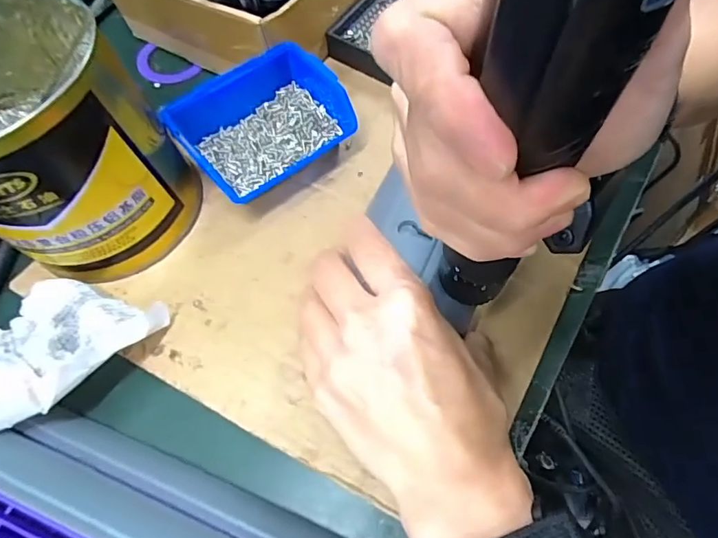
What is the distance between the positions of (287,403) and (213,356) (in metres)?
0.055

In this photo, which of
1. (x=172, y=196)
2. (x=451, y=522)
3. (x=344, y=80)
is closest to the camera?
(x=451, y=522)

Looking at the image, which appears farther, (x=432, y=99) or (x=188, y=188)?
(x=188, y=188)

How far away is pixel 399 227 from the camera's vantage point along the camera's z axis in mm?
252

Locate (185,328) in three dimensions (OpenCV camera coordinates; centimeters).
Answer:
(-10.8, 3.8, 32.4)

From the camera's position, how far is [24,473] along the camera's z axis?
0.256m

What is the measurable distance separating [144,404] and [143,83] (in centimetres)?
26.5

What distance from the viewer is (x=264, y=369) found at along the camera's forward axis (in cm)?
30.7

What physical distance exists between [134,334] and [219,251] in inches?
3.02

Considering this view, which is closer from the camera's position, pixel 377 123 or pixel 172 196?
pixel 172 196

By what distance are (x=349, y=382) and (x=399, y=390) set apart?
0.022m

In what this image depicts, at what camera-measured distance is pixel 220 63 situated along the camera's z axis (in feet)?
1.339

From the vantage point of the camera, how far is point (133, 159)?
0.980ft

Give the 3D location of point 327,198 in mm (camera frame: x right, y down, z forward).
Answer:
(-21, -51, 361)

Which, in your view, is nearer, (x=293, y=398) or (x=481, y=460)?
(x=481, y=460)

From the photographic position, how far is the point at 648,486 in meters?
0.286

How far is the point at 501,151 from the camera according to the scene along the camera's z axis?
11.7 cm

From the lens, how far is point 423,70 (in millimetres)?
117

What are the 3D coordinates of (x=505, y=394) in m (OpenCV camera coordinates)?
(0.089, 0.076, 0.287)

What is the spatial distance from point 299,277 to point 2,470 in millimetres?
175

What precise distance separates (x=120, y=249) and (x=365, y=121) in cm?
19.7

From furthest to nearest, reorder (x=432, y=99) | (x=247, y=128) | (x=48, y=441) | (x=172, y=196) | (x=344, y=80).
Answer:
(x=344, y=80) > (x=247, y=128) > (x=172, y=196) > (x=48, y=441) > (x=432, y=99)

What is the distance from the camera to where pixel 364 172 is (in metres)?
0.366
